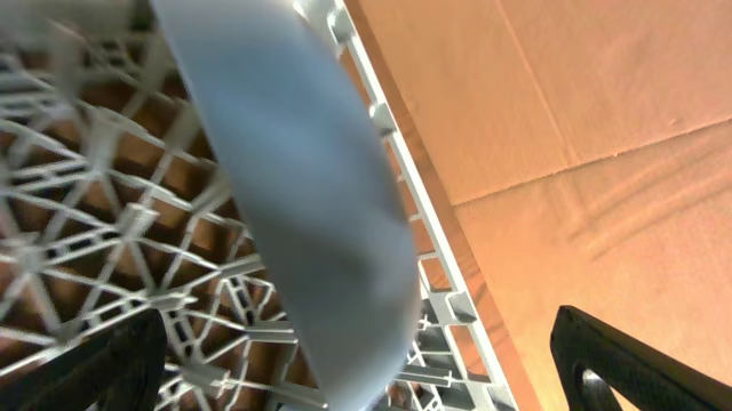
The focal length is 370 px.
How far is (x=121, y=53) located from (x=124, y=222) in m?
0.120

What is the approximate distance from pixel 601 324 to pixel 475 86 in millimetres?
411

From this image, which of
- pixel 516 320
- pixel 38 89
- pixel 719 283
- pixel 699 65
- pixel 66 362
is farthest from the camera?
pixel 516 320

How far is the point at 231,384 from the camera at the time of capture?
0.893 ft

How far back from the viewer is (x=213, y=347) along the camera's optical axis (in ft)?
0.903

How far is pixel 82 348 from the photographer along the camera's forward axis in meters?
0.070

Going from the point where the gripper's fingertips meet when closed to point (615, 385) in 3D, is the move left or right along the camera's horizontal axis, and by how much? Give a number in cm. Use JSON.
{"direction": "right", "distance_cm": 4.9}

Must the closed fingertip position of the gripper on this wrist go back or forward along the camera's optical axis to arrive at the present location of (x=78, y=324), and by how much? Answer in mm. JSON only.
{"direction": "forward", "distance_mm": 133}

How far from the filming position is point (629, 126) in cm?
35.6

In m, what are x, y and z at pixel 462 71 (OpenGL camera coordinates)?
(0.122, 0.161, -0.450)

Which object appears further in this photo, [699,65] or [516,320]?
[516,320]

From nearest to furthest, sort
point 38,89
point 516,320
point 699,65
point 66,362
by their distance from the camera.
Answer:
point 66,362, point 38,89, point 699,65, point 516,320

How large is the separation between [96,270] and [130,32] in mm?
163

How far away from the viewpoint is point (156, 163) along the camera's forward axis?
0.926ft

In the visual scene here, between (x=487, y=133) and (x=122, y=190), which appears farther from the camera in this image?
(x=487, y=133)

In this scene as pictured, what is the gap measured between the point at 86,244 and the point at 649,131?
0.475m

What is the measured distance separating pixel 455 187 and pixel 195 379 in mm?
383

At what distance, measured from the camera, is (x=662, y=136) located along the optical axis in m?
0.342

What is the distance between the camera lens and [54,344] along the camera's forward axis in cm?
22.1

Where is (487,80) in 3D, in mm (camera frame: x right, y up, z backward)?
(147, 144, -433)

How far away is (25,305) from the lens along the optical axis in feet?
0.718

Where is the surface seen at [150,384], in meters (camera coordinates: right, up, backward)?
(-0.050, -0.042, -0.086)

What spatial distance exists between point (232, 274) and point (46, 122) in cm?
16.2

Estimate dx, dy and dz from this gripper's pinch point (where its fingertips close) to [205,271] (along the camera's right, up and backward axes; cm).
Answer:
(-12.1, -1.7, -19.0)

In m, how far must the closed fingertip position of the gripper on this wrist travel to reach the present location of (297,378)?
0.239

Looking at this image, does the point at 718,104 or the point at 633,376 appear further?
the point at 718,104

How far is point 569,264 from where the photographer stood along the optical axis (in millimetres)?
444
